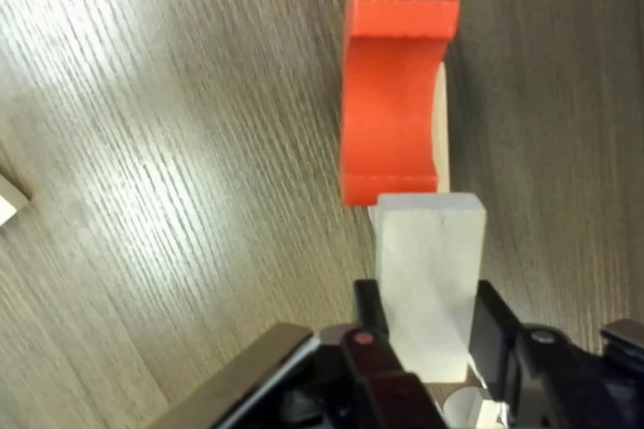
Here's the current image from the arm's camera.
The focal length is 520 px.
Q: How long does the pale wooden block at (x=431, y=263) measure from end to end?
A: approximately 2.4 in
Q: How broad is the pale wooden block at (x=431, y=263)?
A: approximately 1.1 in
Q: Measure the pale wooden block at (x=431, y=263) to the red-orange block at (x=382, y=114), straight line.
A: approximately 2.0 in
